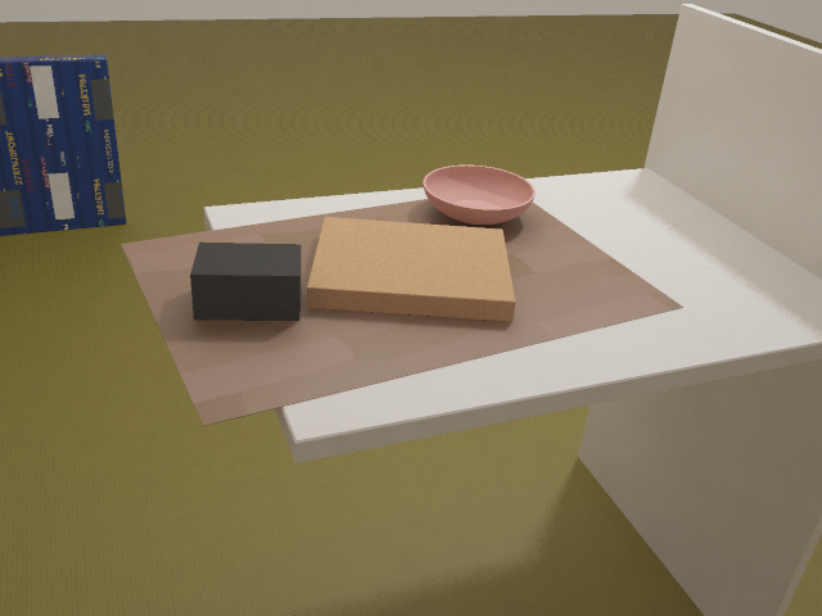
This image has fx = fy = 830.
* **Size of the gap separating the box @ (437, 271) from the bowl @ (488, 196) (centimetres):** 3 centimetres
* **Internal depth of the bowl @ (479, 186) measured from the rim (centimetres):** 4 centimetres
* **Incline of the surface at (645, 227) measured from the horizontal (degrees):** 0°
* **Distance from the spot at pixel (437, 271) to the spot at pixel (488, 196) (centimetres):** 31 centimetres
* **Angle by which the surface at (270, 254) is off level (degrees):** 0°
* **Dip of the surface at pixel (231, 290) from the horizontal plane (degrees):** 90°
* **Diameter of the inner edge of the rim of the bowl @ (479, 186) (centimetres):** 16 centimetres
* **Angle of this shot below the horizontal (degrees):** 31°
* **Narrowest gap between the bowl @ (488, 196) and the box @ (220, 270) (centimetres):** 26 centimetres
